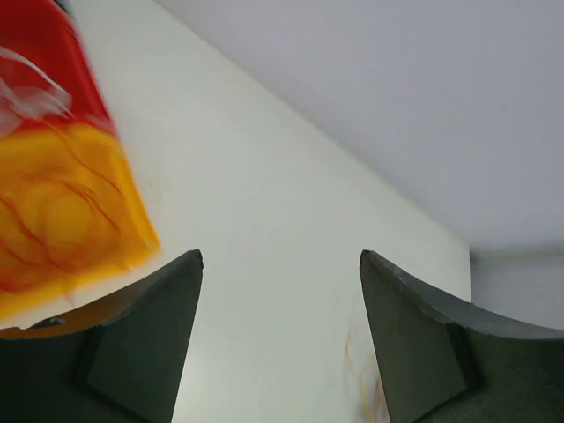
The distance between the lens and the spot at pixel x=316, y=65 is 48.4 cm.
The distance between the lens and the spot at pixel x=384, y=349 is 11.6 cm.
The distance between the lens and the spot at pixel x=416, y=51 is 43.6 cm.
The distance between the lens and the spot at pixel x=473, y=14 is 38.2 cm.
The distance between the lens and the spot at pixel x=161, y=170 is 38.7 cm.
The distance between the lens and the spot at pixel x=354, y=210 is 60.7 cm.
